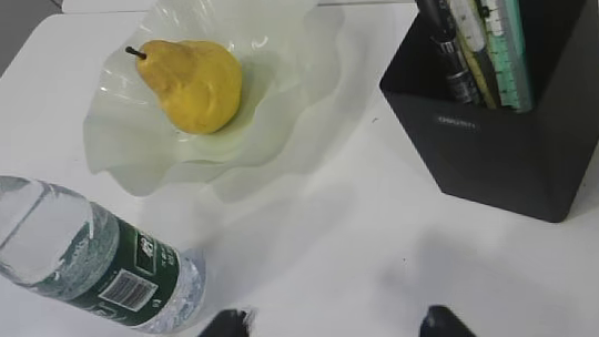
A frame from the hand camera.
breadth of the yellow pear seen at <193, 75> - 2.6 inches
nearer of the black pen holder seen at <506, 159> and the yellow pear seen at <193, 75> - the black pen holder
